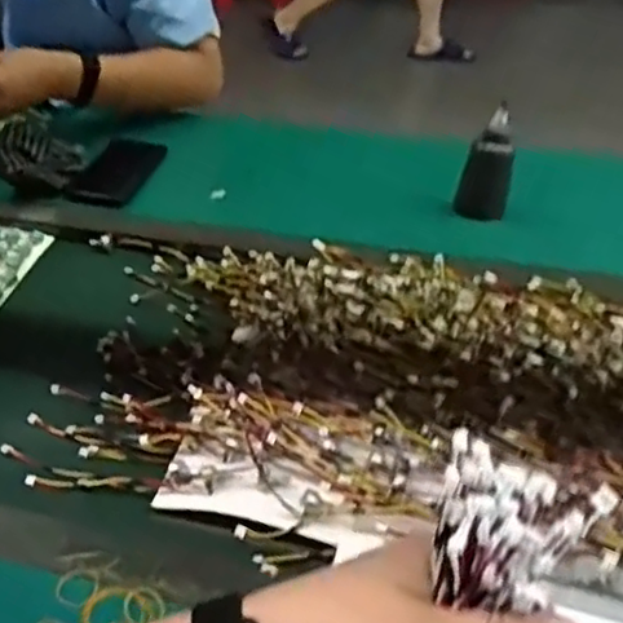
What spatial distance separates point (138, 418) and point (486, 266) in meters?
0.396

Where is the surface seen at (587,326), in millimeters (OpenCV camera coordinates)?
(244, 16, 809)

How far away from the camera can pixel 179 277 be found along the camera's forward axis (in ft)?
2.868

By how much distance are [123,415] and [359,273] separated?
11.05 inches

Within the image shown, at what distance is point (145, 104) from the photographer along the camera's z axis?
1.124 m

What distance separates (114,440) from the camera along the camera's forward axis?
67.4cm

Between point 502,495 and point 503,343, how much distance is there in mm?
469

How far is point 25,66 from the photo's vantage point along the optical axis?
0.976 meters

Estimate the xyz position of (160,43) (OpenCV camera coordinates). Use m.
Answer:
(-0.205, -0.358, 1.115)

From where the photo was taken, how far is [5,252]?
2.918ft

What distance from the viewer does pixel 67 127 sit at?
1.134m

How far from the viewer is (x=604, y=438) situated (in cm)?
68.2

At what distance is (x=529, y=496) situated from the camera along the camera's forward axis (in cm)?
32.6

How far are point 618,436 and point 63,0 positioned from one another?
2.881ft

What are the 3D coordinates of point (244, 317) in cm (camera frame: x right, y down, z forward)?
(-6.8, 0.6, 81.7)

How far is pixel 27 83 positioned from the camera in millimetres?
992

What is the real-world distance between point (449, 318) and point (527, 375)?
97 mm

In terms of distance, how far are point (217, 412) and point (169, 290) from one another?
223 millimetres
